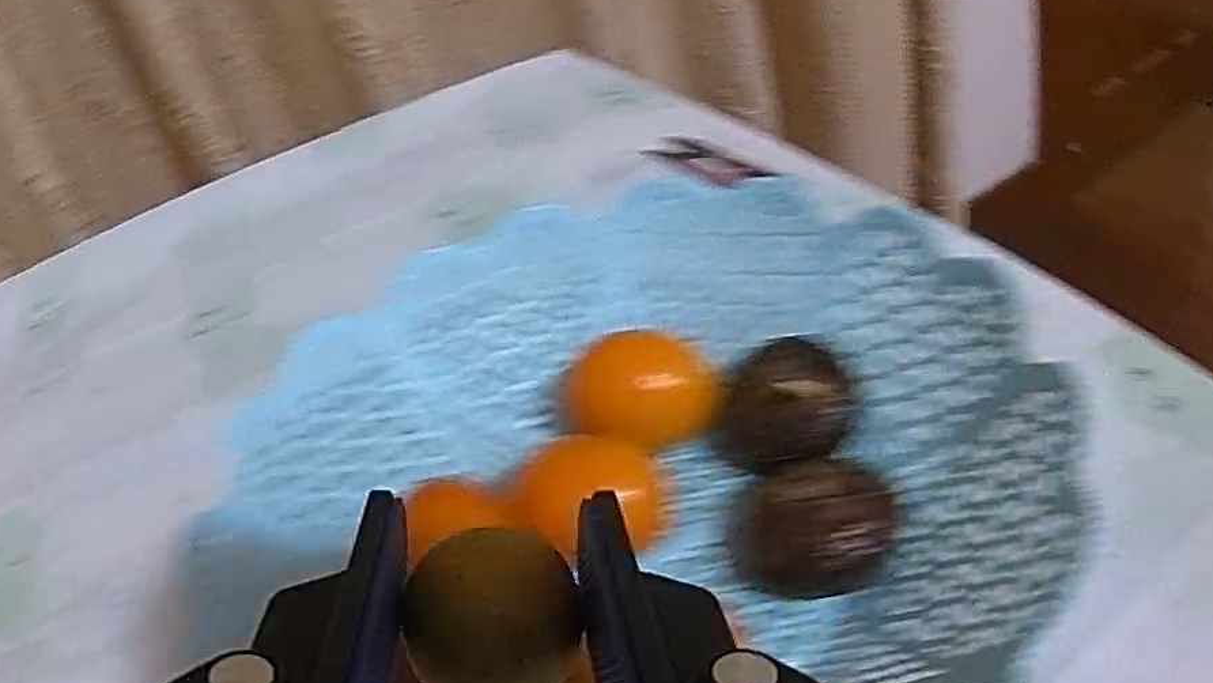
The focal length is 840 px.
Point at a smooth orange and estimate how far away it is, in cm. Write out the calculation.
Pixel: (641, 384)
Opposite edges: (568, 369), (716, 405)
Size in the image = sqrt((716 - 568)**2 + (405 - 369)**2) = 152 px
Actual size ~ 4.4 cm
Distance from the camera = focal length * actual size / size in the image = 840 * 4.4 / 152 = 24.3 cm
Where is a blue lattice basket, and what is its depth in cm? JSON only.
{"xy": [429, 384], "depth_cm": 26.4}
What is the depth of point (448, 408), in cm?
26.3
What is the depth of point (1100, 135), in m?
1.360
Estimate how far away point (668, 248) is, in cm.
26.6
